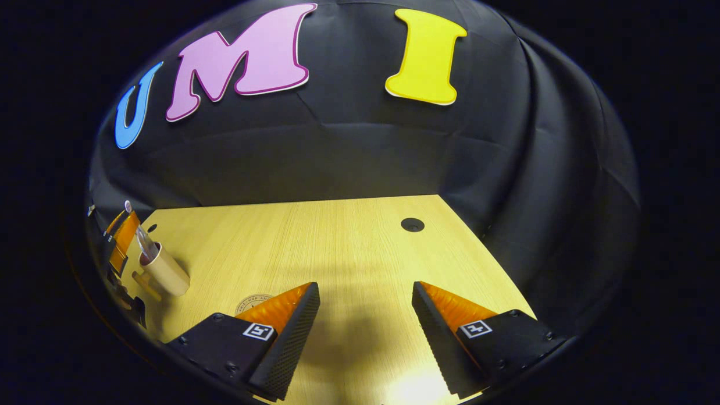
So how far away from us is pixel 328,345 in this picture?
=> Somewhere near 0.163 m.
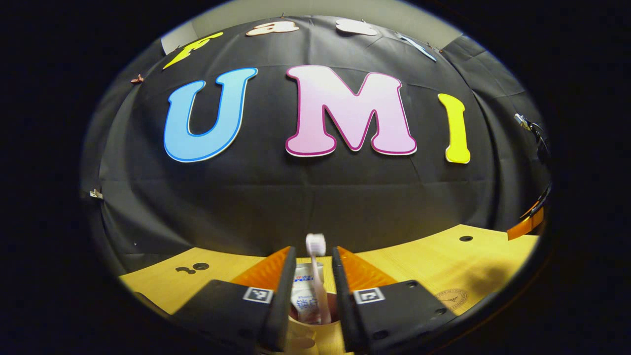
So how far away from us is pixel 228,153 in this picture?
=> Somewhere near 0.348 m.
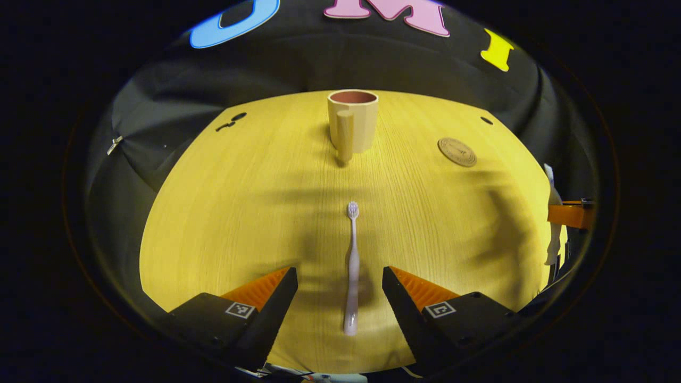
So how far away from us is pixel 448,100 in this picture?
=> Somewhere near 0.458 m.
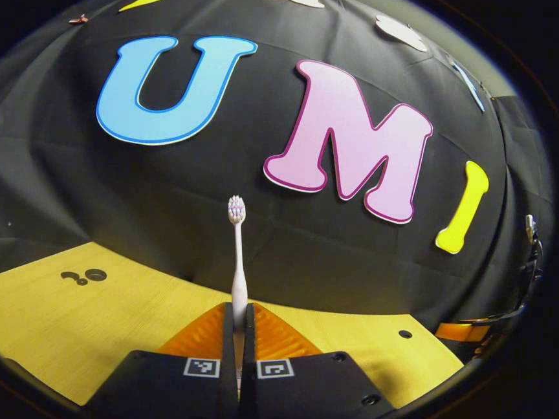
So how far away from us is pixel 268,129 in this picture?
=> Somewhere near 0.342 m.
